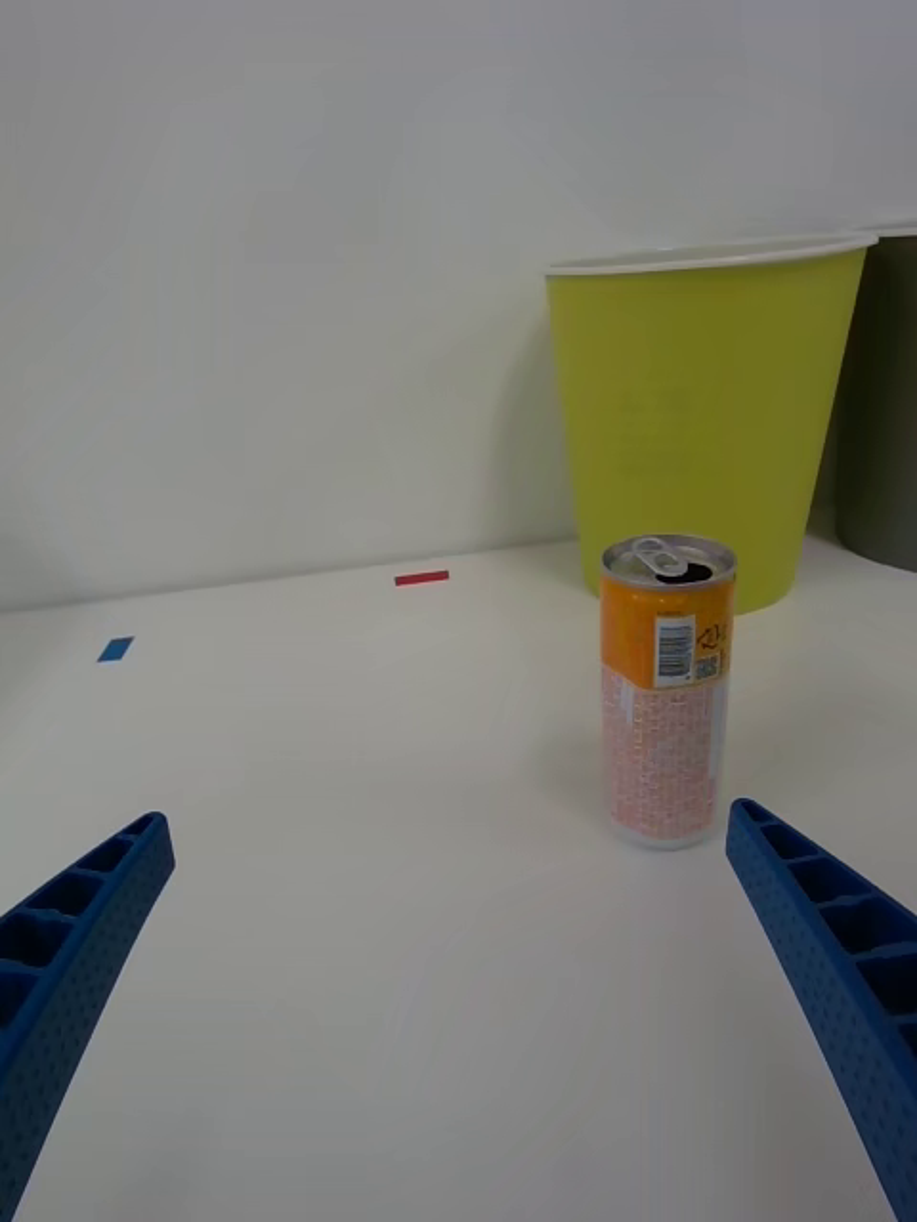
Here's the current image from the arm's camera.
(1) Can I get the width of the can (m)?
Solution: 0.049 m
(2) Tell me the distance from the viewpoint to the can. I need it in m.
Solution: 0.295 m
(3) Actual length of the can, please. I need it in m.
Solution: 0.135 m
